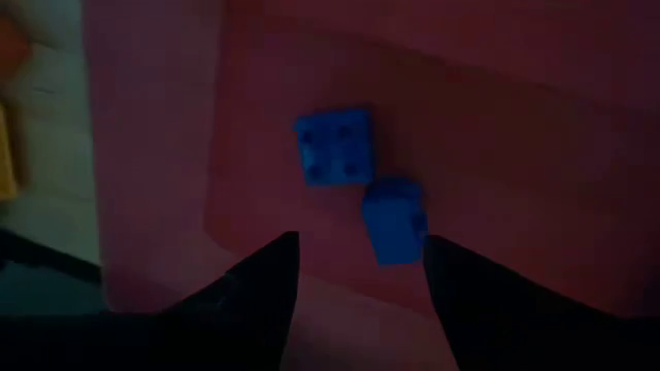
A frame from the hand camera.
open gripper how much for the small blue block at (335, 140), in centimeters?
About 3.3 cm.
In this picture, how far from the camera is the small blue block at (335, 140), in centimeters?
About 14.8 cm.
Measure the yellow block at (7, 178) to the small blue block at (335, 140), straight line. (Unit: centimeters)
About 22.6 cm.
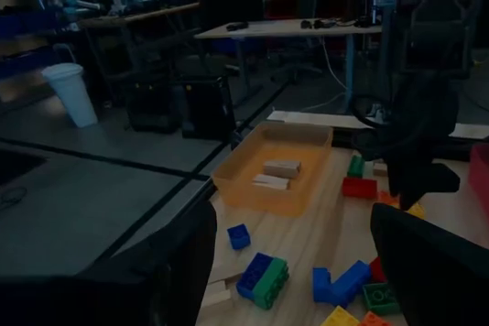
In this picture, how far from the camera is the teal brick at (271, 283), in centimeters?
About 39.5 cm.
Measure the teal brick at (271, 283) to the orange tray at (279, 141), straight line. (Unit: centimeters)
About 43.1 cm.
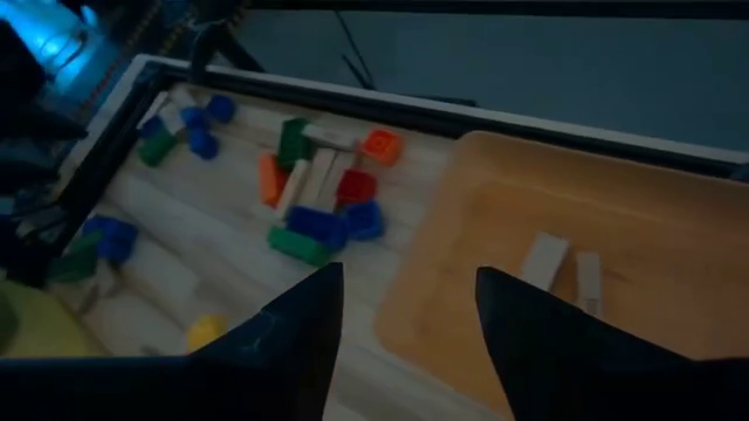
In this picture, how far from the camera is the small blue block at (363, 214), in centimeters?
About 37.6 cm.
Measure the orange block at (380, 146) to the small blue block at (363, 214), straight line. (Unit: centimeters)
About 7.7 cm.
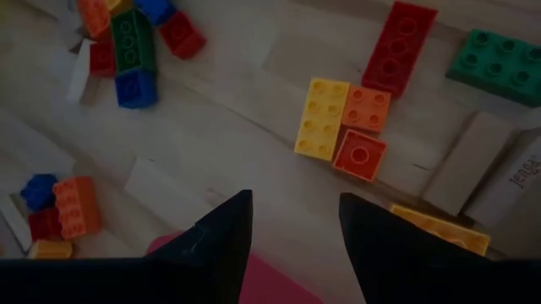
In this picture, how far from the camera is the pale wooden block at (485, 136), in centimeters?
About 19.4 cm.
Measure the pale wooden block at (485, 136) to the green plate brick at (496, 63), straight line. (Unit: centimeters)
About 5.0 cm.
